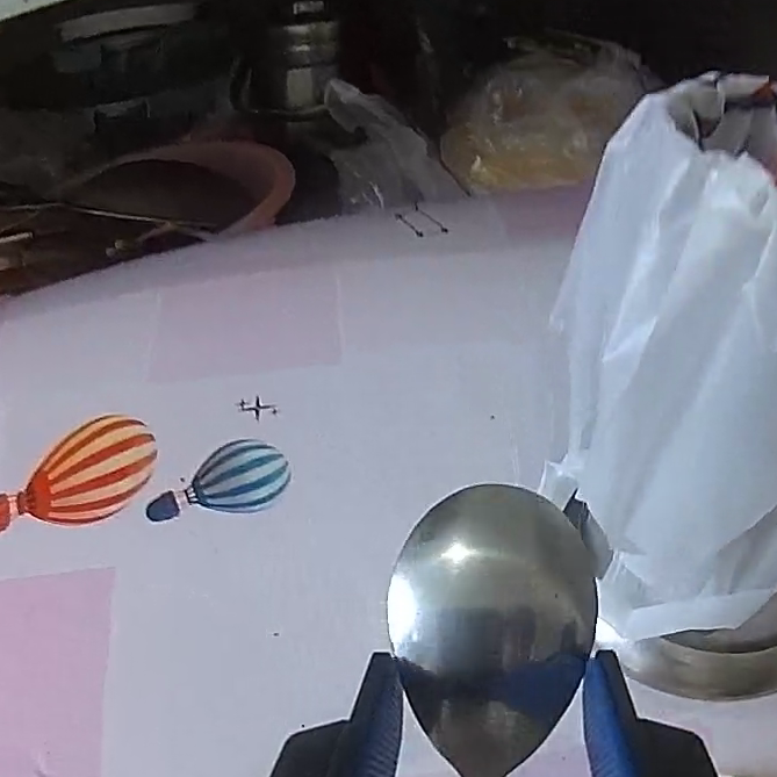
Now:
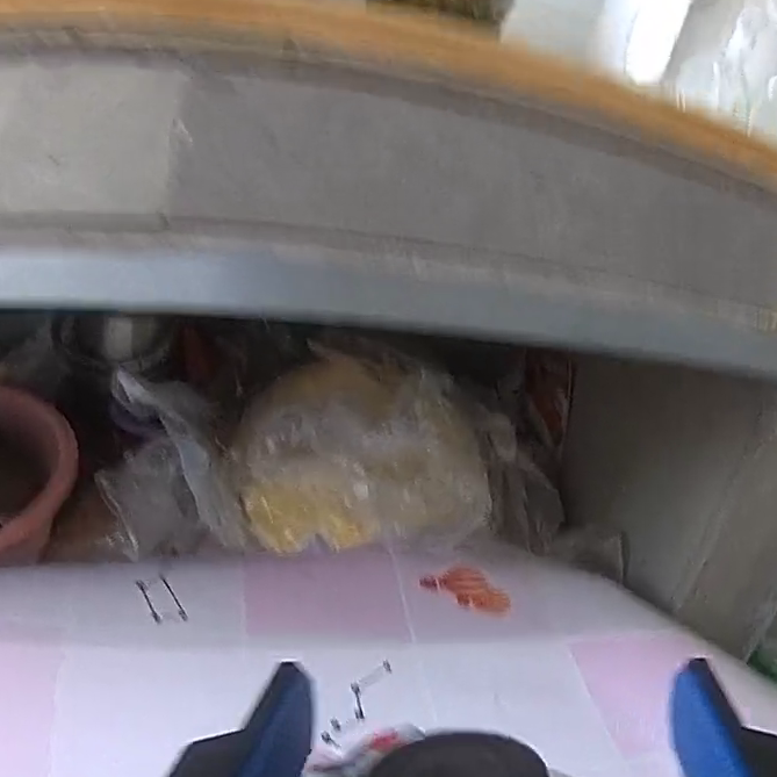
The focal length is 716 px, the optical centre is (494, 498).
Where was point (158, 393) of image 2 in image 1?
[366, 98]
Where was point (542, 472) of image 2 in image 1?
hidden
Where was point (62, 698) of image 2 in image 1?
[341, 301]
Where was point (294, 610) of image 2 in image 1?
[552, 214]
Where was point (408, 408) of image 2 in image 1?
[608, 72]
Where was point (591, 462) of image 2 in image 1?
hidden
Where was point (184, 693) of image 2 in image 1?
[460, 284]
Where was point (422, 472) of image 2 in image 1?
hidden
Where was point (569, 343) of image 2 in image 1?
out of view
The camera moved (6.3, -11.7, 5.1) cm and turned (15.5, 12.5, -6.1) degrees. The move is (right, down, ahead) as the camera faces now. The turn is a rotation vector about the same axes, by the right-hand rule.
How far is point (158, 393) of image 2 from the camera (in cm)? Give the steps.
In image 1: (366, 98)
Lens distortion: too large to triangulate
Depth ≈ 49.8 cm
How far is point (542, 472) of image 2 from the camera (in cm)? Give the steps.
In image 1: hidden, so can't triangulate
Depth ≈ 66.2 cm
